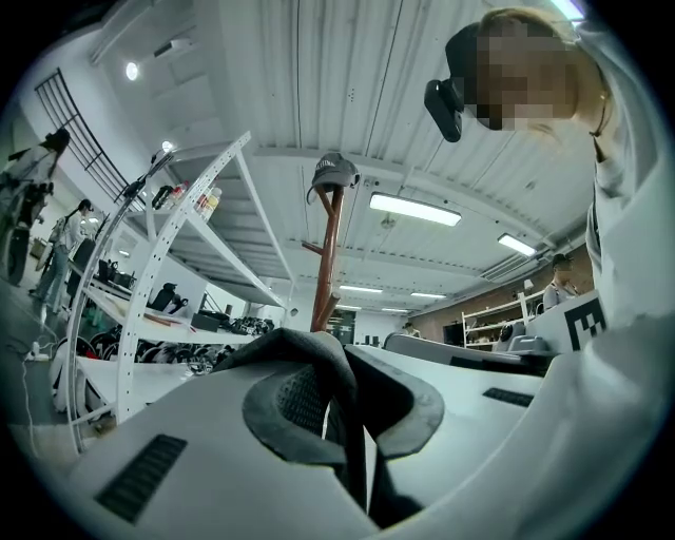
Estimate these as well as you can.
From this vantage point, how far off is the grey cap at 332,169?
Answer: 1.3 ft
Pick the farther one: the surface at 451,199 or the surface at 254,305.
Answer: the surface at 254,305
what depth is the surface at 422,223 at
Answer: 7.7 ft
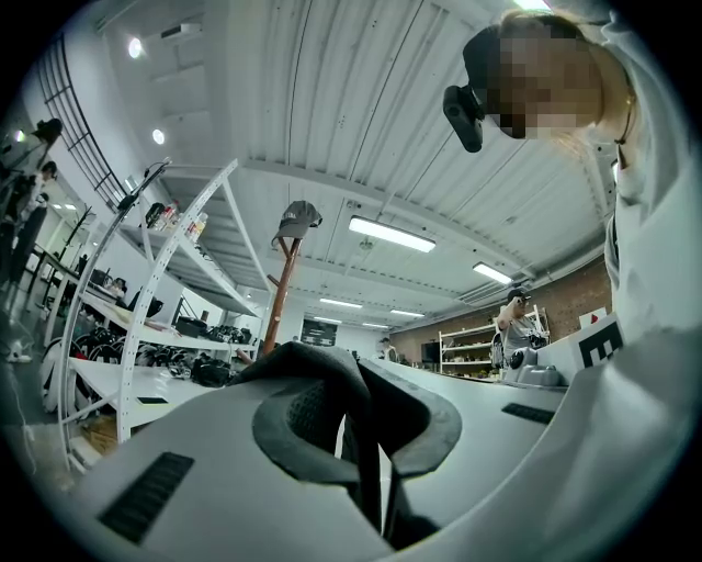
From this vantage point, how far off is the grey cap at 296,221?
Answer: 1.9 ft
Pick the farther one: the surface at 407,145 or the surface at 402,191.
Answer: the surface at 402,191
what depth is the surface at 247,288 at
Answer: 7.7 ft
